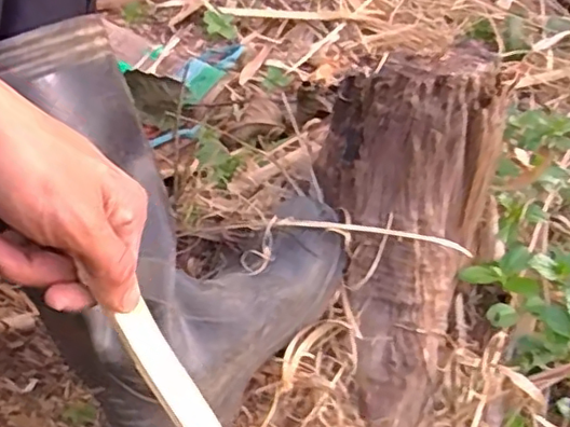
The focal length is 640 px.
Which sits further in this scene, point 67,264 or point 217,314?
point 217,314

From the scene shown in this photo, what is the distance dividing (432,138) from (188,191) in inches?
9.69

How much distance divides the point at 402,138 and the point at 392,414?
233 millimetres

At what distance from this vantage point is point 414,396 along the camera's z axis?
553mm

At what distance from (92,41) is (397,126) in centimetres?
23.7

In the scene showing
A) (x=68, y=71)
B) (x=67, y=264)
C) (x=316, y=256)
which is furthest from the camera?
(x=316, y=256)

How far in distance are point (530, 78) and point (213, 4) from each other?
1.526 feet

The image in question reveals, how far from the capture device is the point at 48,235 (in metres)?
0.292

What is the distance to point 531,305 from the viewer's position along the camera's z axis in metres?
0.600

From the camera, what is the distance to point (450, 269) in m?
0.580

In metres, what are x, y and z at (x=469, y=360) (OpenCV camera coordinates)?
(0.163, 0.131, 0.580)

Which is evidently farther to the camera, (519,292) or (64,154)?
(519,292)

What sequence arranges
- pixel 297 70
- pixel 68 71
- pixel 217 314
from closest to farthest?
pixel 68 71, pixel 217 314, pixel 297 70

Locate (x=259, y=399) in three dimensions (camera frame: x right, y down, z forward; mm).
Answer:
(-23, 162, 562)

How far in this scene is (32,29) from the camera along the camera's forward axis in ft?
1.297

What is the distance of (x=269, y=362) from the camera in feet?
1.799

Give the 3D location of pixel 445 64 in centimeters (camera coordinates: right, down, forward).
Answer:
(12.6, -11.8, 50.5)

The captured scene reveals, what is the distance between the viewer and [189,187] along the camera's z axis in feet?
2.062

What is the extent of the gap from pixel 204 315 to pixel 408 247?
178 mm

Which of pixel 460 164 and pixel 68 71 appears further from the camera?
pixel 460 164

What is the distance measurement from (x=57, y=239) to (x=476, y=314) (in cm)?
47.8

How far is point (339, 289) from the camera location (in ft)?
1.847

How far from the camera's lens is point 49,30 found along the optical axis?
40.5 centimetres
